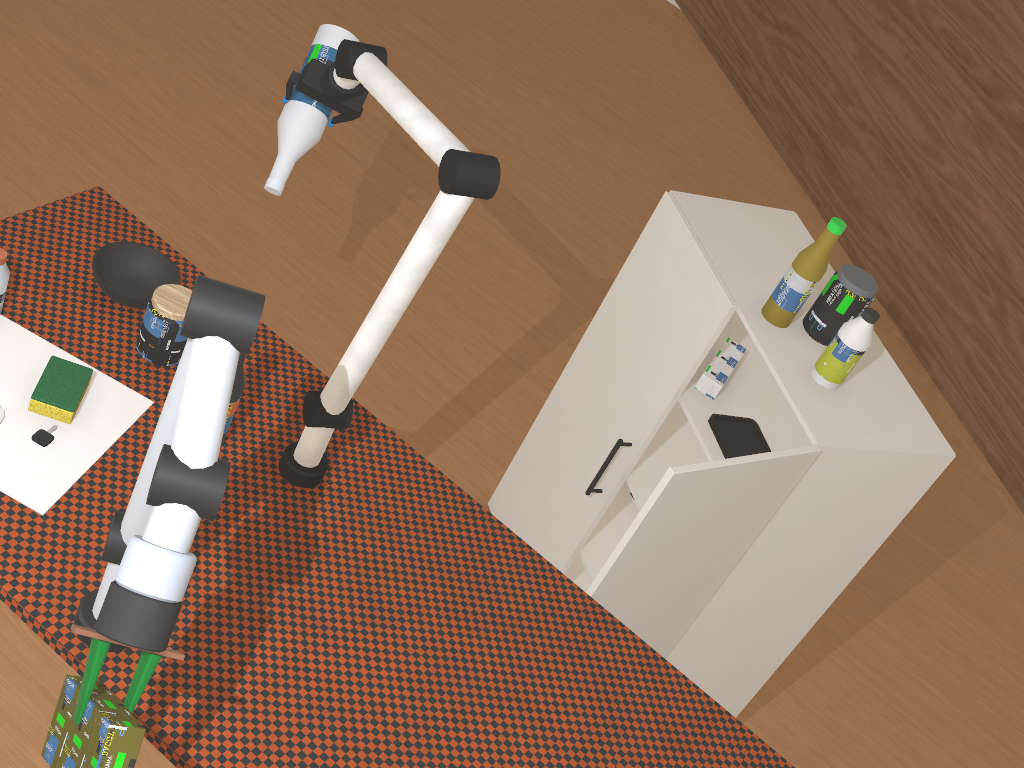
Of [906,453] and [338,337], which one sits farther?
[338,337]

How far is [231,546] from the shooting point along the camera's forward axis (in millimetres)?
2136

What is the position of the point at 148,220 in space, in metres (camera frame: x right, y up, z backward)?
(-0.950, 0.427, -3.740)

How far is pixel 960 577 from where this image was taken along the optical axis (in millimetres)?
4012

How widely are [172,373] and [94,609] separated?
54.9cm

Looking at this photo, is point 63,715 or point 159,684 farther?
point 159,684

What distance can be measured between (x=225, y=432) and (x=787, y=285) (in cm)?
106.1

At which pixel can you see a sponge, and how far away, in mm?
(60,389), 2181 mm

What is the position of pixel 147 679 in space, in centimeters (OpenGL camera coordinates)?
(-38.3, -31.0, -150.2)

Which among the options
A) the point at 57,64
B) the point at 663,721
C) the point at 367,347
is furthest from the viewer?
the point at 57,64

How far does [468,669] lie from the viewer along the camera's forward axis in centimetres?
214.4

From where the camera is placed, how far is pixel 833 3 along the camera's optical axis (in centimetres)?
535.7

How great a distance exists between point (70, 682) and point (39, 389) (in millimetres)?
738

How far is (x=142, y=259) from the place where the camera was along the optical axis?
2488mm

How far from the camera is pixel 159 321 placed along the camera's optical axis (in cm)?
229.2

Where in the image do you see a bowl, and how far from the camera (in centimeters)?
[132, 272], 248.3 centimeters

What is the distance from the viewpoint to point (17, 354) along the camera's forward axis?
2244 millimetres

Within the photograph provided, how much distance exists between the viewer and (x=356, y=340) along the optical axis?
208.0cm

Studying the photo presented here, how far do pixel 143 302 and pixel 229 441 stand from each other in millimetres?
295
